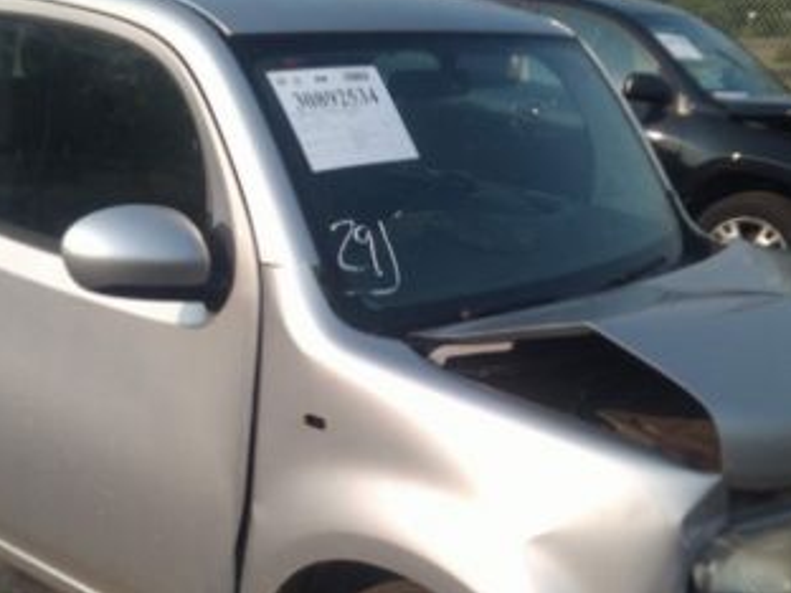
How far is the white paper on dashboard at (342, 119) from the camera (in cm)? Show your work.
Endpoints: (267, 73), (419, 157)
True size: about 39.7 cm
Size in pixels = sqrt((419 - 267)^2 + (157 - 73)^2) = 174 px
Focal length: about 1180 px
Depth = focal length * true size / size in pixels = 1180 * 39.7 / 174 = 269.2 cm
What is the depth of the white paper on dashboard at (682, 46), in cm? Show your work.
Endpoints: (654, 33), (704, 57)
True size: about 34.2 cm
Size in pixels = sqrt((704 - 654)^2 + (57 - 33)^2) = 55 px
Depth = focal length * true size / size in pixels = 1180 * 34.2 / 55 = 733.7 cm
